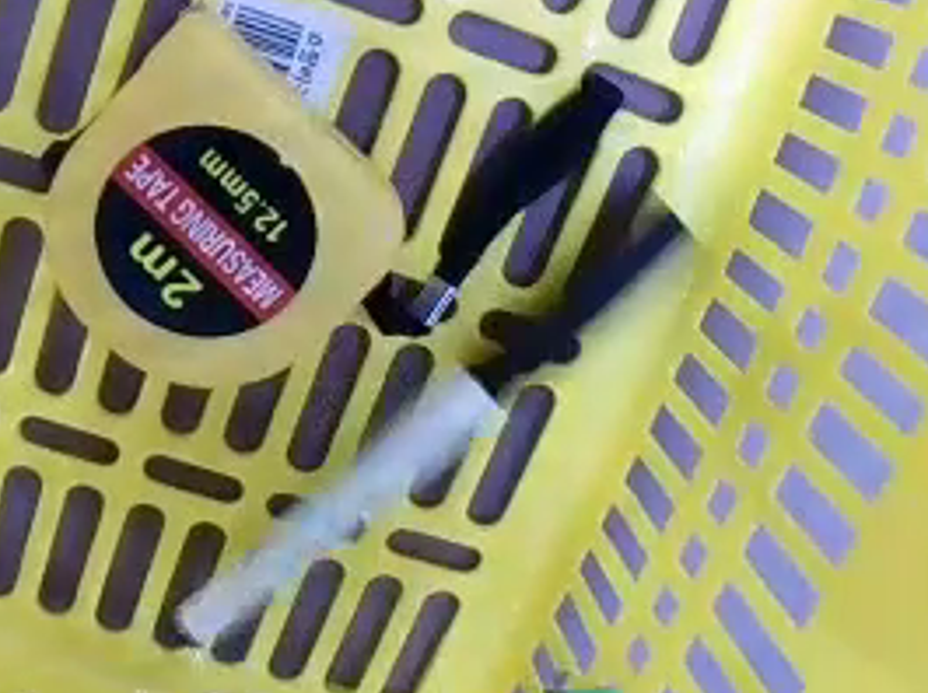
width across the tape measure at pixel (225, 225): 2 inches
